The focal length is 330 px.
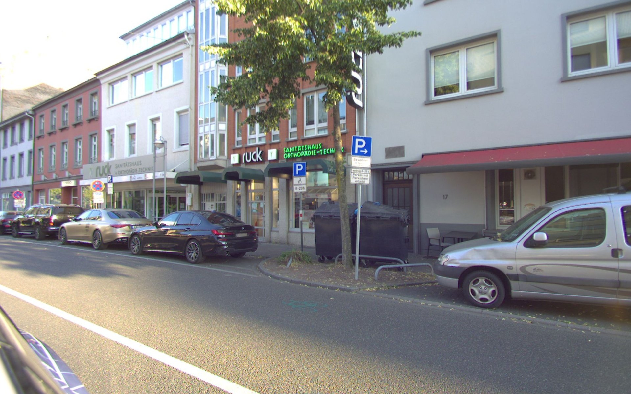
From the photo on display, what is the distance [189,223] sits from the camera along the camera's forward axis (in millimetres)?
9067

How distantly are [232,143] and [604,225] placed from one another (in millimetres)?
12821

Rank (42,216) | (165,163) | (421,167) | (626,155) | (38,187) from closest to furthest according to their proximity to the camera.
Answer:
(626,155)
(421,167)
(165,163)
(42,216)
(38,187)

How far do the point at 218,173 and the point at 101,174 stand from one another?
29.4 feet

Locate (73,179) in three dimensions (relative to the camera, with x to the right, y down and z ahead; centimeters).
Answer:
(-1694, -113, 2346)

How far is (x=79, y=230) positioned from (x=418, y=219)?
12659 mm

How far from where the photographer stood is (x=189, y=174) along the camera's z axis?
14.1m

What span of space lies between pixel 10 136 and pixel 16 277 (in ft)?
114

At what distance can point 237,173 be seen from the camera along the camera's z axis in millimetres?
13215

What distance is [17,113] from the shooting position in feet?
113

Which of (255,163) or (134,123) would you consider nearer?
(255,163)

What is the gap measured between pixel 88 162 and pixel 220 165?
537 inches

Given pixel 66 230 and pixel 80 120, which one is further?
pixel 80 120

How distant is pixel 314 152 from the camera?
11936 millimetres

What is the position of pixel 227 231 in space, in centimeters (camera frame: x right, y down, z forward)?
(-222, 91, 870)

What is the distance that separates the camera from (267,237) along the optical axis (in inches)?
524

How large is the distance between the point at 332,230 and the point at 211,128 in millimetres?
8866

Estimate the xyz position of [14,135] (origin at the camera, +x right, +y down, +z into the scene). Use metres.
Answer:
(-28.60, -5.71, 31.63)

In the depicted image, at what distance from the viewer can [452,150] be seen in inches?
378

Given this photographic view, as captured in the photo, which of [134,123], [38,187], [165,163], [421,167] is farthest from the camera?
[38,187]

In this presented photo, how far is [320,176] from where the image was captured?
12178mm

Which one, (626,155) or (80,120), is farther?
(80,120)

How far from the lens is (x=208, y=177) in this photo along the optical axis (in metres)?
13.9
